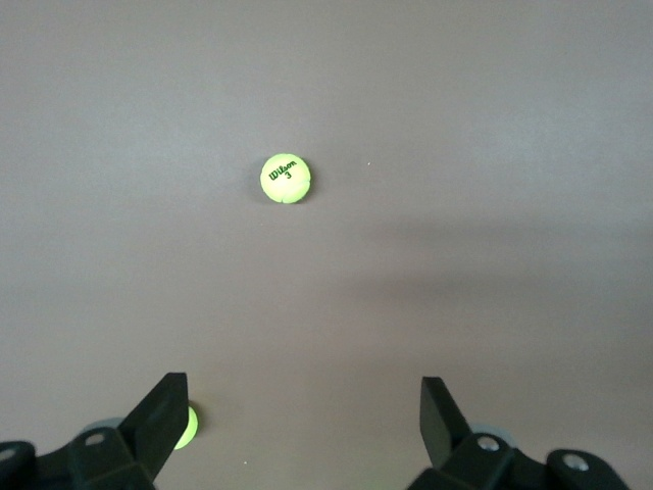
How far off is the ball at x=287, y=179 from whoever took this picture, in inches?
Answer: approx. 20.7 in
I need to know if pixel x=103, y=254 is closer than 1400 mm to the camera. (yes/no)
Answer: yes
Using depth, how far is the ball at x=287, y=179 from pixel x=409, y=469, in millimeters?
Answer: approx. 522 mm
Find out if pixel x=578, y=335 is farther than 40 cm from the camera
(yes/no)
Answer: yes
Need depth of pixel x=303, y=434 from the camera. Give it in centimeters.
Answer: approx. 65.0 cm
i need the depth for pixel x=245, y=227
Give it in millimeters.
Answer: approx. 595 mm
